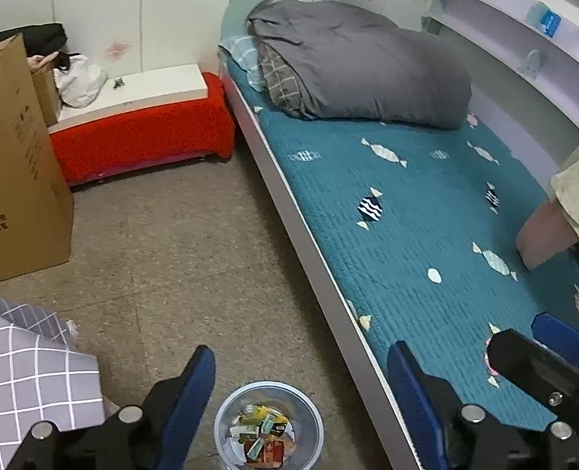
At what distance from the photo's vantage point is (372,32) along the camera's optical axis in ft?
3.541

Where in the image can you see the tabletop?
[6,363]

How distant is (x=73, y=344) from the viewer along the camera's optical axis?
0.508 m

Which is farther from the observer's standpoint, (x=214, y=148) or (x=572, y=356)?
(x=214, y=148)

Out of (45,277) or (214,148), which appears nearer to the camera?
(45,277)

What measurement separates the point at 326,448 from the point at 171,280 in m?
0.769

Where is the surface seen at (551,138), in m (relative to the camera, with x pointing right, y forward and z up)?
(1.164, 1.064, 0.474)

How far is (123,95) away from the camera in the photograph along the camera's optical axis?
3.708 ft

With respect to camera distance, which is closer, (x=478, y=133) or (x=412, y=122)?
(x=412, y=122)

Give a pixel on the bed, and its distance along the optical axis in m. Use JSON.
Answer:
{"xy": [402, 241], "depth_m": 0.799}

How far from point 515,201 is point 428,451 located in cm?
129.5

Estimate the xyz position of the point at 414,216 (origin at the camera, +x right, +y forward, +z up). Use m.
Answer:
(0.350, 0.869, 0.057)

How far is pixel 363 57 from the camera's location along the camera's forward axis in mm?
980

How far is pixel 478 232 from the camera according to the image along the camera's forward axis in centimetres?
87.7

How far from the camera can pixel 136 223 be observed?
1227 mm

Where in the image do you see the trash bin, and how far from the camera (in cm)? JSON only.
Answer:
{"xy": [269, 432], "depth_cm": 78.6}

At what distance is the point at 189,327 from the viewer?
3.292 feet

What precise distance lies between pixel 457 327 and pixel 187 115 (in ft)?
3.942

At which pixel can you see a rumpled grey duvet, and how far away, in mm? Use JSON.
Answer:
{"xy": [360, 67], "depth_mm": 977}

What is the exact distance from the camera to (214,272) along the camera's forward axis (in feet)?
3.765

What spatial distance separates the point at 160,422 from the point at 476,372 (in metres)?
0.734
